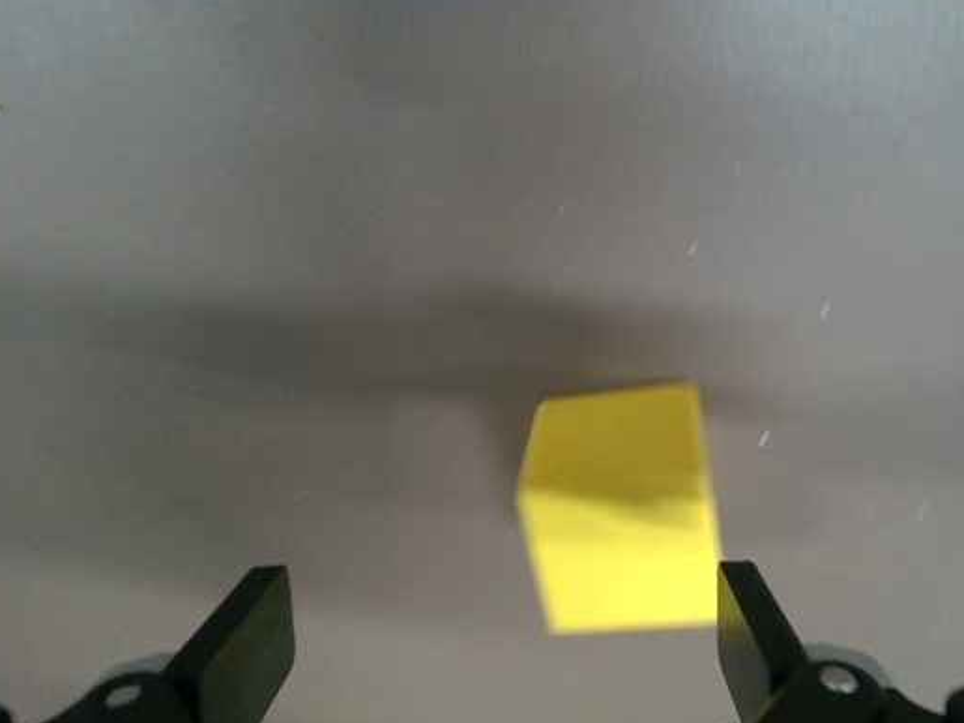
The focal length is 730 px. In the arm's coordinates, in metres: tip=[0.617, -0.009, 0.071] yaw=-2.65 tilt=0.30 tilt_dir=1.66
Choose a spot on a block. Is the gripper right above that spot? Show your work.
Block: at (616, 502)
Where the gripper would land: (528, 479)
Offset right in the image ≈ 0.024 m
Offset up in the image ≈ -0.002 m
Image right, in the arm's axes = (cos(yaw), sin(yaw)) = (cos(-2.65), sin(-2.65)) = (-0.882, -0.472)
Image up, in the arm's axes = (-sin(yaw), cos(yaw)) = (0.472, -0.882)
Move = offset right × image right + offset up × image up = 0.024 × (-0.882, -0.472) + (-0.002) × (0.472, -0.882) = (-0.022, -0.010) m
Goal = tip + move = (0.617, -0.009) + (-0.022, -0.010) = (0.595, -0.019) m
Length of the move = √((-0.022)² + (-0.010)²) = 0.024 m
Lined up (within 0.02 m)? 0.024 ≥ 0.02, so no
